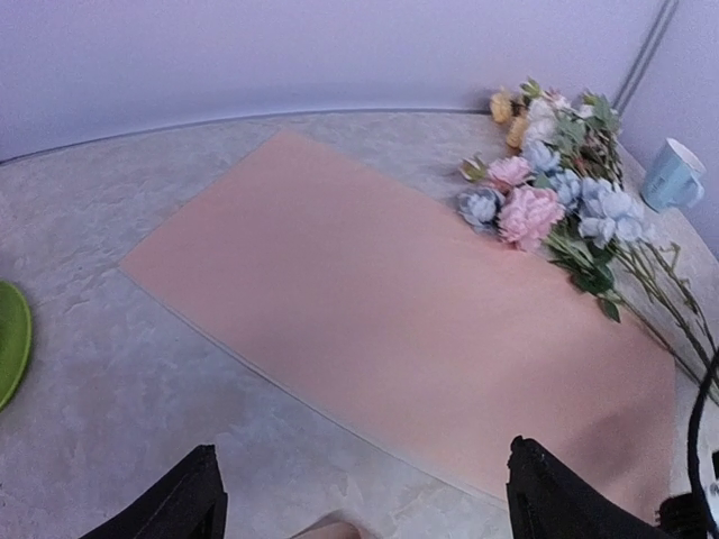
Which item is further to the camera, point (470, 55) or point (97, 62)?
point (470, 55)

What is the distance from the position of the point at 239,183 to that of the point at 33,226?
0.806ft

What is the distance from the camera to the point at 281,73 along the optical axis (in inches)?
19.06

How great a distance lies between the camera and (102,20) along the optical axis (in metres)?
0.332

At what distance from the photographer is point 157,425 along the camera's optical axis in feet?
0.812

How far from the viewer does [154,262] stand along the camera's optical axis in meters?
0.331

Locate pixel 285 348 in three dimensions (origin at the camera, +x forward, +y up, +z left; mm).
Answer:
(304, -61, 58)

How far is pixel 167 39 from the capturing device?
38.8 cm

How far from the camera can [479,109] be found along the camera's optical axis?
64.5cm

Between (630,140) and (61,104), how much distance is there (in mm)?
1078

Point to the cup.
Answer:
(674, 173)

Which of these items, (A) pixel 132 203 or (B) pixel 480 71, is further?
(B) pixel 480 71

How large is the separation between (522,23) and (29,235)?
2.425ft

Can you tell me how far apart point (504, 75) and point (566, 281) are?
399 millimetres

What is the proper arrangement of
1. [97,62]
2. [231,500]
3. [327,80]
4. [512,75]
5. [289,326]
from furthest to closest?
1. [512,75]
2. [327,80]
3. [97,62]
4. [289,326]
5. [231,500]

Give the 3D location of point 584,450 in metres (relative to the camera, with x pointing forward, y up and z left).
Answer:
(0.281, -0.156, -0.194)

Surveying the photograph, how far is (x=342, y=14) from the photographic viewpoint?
1.448ft

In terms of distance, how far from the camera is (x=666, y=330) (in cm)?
38.1
